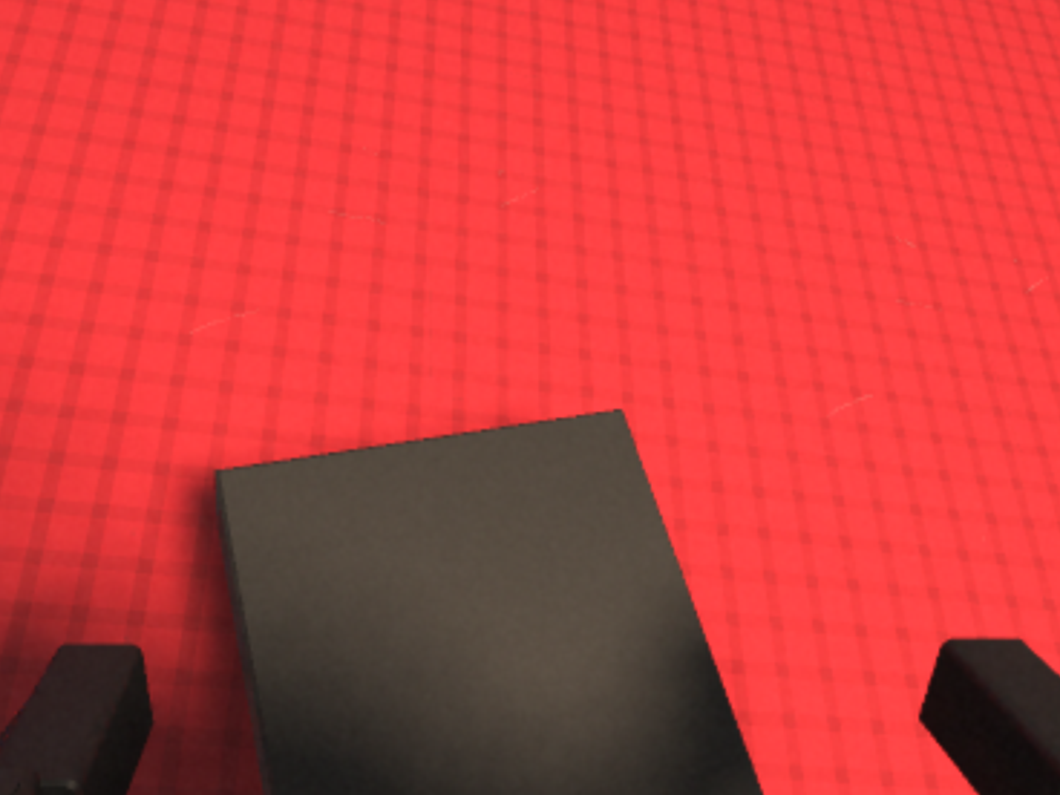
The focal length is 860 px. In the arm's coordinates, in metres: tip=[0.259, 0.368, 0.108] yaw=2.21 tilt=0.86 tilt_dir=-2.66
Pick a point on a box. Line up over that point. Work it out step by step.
Box: pixel (468, 661)
Going straight down, the gripper lands at: (475, 716)
Offset right in the image ≈ -0.001 m
Offset up in the image ≈ 0.008 m
Image right, in the arm's axes = (cos(yaw), sin(yaw)) = (cos(2.21), sin(2.21)) = (-0.597, 0.803)
Image up, in the arm's axes = (-sin(yaw), cos(yaw)) = (-0.803, -0.597)
Move = offset right · image right + offset up · image up = -0.001 · (-0.597, 0.803) + 0.008 · (-0.803, -0.597) = (-0.006, -0.006) m
Target = tip + move = (0.259, 0.368) + (-0.006, -0.006) = (0.253, 0.362) m
Length of the move = √((-0.006)² + (-0.006)²) = 0.008 m
Lined up before the move (within 0.02 m)? 0.008 < 0.02, so yes
